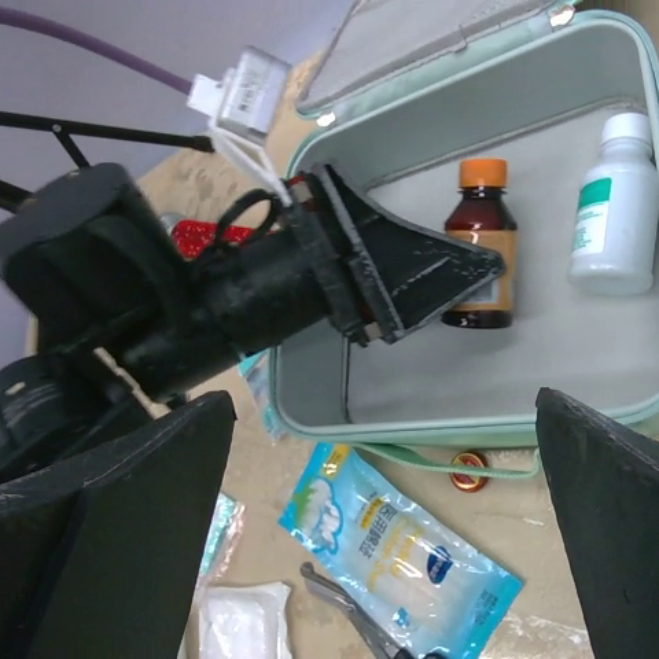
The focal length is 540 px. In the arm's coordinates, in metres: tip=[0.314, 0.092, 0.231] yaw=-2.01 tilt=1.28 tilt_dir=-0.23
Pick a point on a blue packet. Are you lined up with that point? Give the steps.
Blue packet: pixel (437, 593)
Going straight down, the gripper lands at: (595, 467)
Gap right in the image ≈ -0.104 m
Gap up in the image ≈ -0.072 m
Image right, in the arm's axes = (cos(yaw), sin(yaw)) = (cos(-2.01), sin(-2.01)) = (-0.425, -0.905)
Image up, in the arm's axes = (-sin(yaw), cos(yaw)) = (0.905, -0.425)
Move = gap right × image right + gap up × image up = -0.104 × (-0.425, -0.905) + (-0.072) × (0.905, -0.425) = (-0.021, 0.125) m
Goal = tip + move = (0.314, 0.092) + (-0.021, 0.125) = (0.293, 0.217) m
Length of the move = √((-0.021)² + 0.125²) = 0.127 m
Lined up (within 0.02 m)? 0.127 ≥ 0.02, so no
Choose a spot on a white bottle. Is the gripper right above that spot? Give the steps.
White bottle: pixel (617, 216)
Going straight down, the gripper lands at: (595, 467)
Gap right in the image ≈ 0.043 m
Gap up in the image ≈ 0.125 m
Image right, in the arm's axes = (cos(yaw), sin(yaw)) = (cos(-2.01), sin(-2.01)) = (-0.425, -0.905)
Image up, in the arm's axes = (-sin(yaw), cos(yaw)) = (0.905, -0.425)
Move = gap right × image right + gap up × image up = 0.043 × (-0.425, -0.905) + 0.125 × (0.905, -0.425) = (0.095, -0.092) m
Goal = tip + move = (0.314, 0.092) + (0.095, -0.092) = (0.409, 0.000) m
Length of the move = √(0.095² + (-0.092)²) = 0.132 m
Lined up (within 0.02 m)? 0.132 ≥ 0.02, so no
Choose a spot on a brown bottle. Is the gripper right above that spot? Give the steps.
Brown bottle: pixel (479, 220)
Going straight down, the gripper lands at: (595, 467)
Gap right in the image ≈ -0.028 m
Gap up in the image ≈ 0.136 m
Image right, in the arm's axes = (cos(yaw), sin(yaw)) = (cos(-2.01), sin(-2.01)) = (-0.425, -0.905)
Image up, in the arm's axes = (-sin(yaw), cos(yaw)) = (0.905, -0.425)
Move = gap right × image right + gap up × image up = -0.028 × (-0.425, -0.905) + 0.136 × (0.905, -0.425) = (0.135, -0.032) m
Goal = tip + move = (0.314, 0.092) + (0.135, -0.032) = (0.449, 0.060) m
Length of the move = √(0.135² + (-0.032)²) = 0.139 m
Lined up (within 0.02 m)? 0.139 ≥ 0.02, so no
